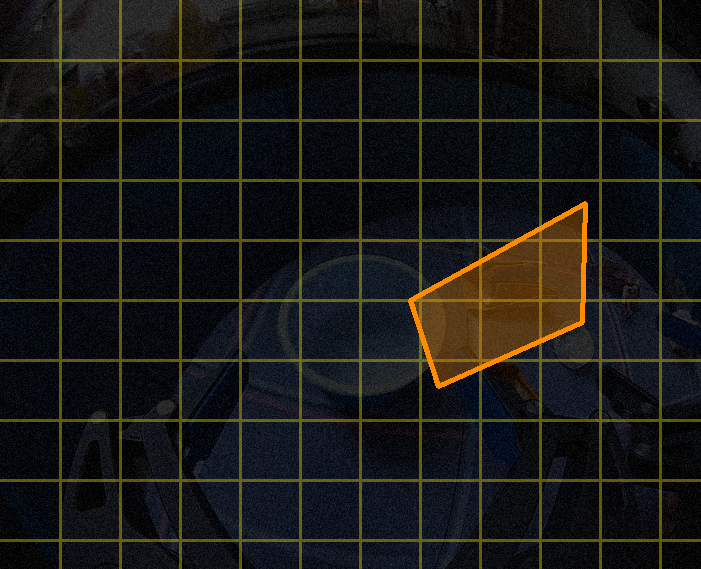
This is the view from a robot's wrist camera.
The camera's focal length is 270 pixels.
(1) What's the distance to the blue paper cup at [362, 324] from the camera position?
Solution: 187 mm
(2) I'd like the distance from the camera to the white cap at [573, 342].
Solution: 158 mm
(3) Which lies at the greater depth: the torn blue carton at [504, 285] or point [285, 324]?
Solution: the torn blue carton at [504, 285]
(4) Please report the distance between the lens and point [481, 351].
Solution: 169 mm
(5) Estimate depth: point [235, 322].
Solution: 197 mm
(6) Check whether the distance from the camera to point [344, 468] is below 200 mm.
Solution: yes
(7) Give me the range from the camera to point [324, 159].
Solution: 301 mm
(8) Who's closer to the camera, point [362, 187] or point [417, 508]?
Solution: point [417, 508]
